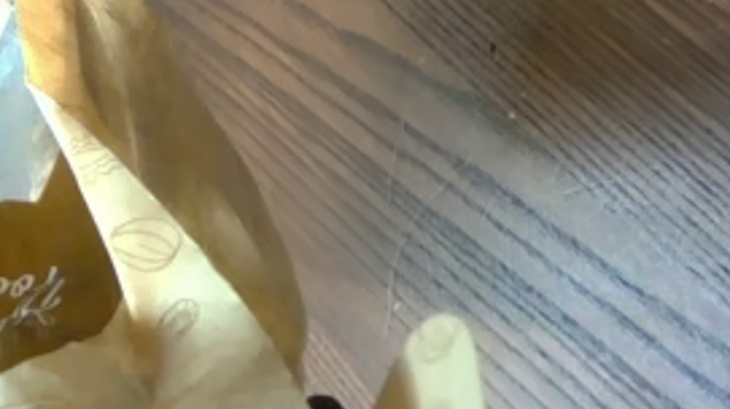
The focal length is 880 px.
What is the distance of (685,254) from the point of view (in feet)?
0.74

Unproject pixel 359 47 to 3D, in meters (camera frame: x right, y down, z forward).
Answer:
(-0.002, -0.050, 0.277)

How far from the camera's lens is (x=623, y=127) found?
22.5 cm

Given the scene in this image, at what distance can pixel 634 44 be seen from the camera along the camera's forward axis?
8.52 inches

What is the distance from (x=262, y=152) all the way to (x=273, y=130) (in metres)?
0.01

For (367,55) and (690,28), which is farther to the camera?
(367,55)

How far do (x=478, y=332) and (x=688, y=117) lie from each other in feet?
0.31

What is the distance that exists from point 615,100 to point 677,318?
0.180 feet

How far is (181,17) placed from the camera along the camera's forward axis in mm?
339

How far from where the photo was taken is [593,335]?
248 mm

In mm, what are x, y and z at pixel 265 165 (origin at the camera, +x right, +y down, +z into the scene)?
(-38, -15, 327)

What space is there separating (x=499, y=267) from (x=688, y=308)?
53 millimetres

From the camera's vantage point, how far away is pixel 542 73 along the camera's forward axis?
0.24 m

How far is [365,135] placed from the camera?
0.29 meters

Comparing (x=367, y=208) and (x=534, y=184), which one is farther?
(x=367, y=208)

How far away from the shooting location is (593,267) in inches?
9.53

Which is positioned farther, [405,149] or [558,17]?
[405,149]
